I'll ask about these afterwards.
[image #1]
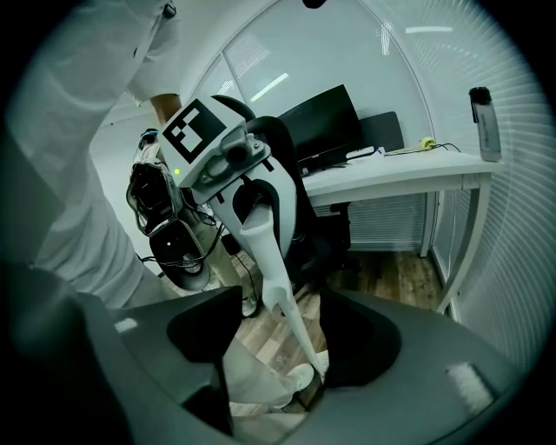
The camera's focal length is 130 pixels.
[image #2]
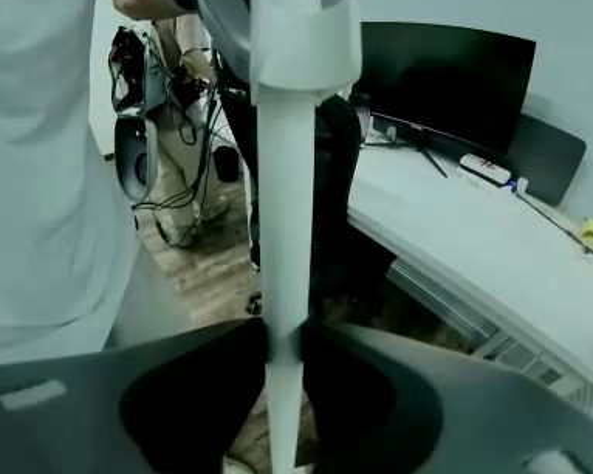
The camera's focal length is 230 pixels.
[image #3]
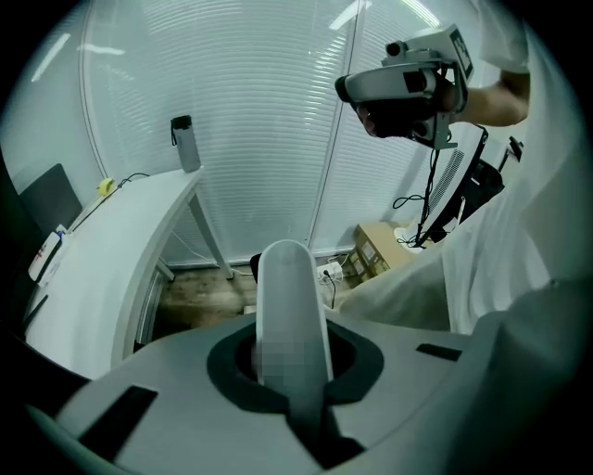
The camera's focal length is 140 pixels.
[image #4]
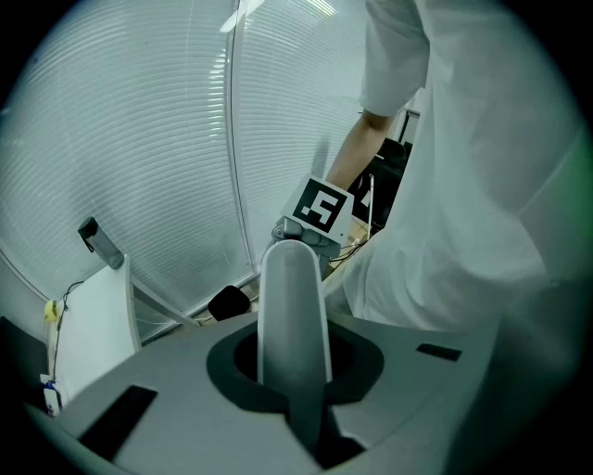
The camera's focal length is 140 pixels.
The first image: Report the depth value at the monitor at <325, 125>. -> roughly 649 mm
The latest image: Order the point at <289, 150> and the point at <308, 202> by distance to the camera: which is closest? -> the point at <308, 202>
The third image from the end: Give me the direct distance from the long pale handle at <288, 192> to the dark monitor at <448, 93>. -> roughly 830 mm
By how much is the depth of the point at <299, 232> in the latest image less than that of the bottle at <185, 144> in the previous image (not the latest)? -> 173 mm
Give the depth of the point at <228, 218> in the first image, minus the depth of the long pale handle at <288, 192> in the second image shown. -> 60 mm
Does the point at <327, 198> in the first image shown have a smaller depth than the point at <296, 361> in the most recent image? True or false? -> false
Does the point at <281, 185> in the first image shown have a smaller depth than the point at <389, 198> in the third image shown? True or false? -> true
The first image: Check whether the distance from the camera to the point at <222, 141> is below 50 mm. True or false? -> false
